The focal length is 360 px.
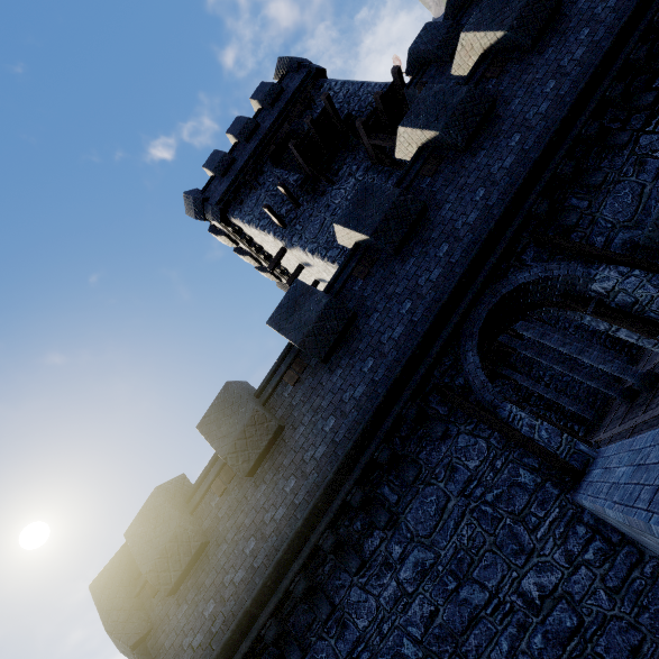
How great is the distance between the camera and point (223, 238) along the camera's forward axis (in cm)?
2275

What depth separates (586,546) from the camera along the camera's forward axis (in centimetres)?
569

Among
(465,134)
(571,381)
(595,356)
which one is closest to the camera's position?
(465,134)

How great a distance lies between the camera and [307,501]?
7326 mm

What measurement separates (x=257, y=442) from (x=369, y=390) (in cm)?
274

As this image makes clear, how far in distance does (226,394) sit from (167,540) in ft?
10.9

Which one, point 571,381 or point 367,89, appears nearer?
point 367,89

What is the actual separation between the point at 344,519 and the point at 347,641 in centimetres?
196

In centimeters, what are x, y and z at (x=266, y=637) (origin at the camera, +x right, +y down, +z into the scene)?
(-121, 585, 691)

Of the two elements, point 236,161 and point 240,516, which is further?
point 236,161

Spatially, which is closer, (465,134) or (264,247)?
(465,134)

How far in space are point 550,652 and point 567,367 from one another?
11.4 meters

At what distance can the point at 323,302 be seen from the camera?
26.8ft

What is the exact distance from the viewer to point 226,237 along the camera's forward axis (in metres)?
22.5

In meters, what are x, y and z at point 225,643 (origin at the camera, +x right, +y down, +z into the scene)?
(-2.04, 6.10, 7.03)

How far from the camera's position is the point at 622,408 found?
14.8 metres

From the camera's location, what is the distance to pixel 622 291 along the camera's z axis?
6643 mm

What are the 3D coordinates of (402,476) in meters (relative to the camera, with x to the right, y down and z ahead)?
(1.40, 2.84, 7.03)

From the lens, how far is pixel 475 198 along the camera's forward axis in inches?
315

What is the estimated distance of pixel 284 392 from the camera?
27.7 feet

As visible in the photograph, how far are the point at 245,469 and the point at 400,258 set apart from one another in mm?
5854

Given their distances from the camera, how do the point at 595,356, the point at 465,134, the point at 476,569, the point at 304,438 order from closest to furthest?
the point at 476,569 < the point at 304,438 < the point at 465,134 < the point at 595,356

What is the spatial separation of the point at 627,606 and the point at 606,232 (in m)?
6.20
